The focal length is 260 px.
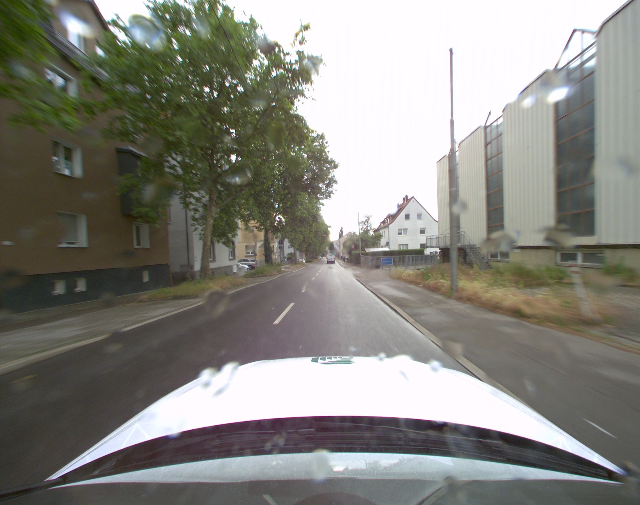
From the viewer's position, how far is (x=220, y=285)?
12.5 m

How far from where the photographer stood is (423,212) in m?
47.0

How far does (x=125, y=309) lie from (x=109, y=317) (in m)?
1.63

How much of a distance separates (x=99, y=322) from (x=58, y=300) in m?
6.75

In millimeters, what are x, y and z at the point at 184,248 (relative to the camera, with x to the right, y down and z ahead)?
(-11500, -313, 22595)

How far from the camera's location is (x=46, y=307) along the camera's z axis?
10772 millimetres

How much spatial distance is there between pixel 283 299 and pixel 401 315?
466 centimetres

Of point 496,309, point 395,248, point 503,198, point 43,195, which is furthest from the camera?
point 395,248

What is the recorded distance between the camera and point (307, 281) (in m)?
18.3

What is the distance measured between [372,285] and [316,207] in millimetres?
38433

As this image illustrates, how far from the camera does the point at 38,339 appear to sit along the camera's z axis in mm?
5482

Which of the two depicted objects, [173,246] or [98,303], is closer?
[98,303]

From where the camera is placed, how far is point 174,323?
6.52m

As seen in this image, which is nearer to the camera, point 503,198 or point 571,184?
point 571,184

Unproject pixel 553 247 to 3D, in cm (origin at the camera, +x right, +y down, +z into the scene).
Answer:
(1229, -23, 1322)

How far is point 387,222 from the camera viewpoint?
171 feet

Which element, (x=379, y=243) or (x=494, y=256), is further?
(x=379, y=243)

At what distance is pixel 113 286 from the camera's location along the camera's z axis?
14138 mm

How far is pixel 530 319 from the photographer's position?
17.7 ft

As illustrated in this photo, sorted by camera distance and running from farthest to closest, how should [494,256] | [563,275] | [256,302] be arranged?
[494,256] → [563,275] → [256,302]

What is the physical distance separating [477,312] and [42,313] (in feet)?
47.5

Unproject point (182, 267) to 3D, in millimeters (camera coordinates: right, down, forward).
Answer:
(-11682, 1306, 22575)

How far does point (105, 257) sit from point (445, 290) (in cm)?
1609
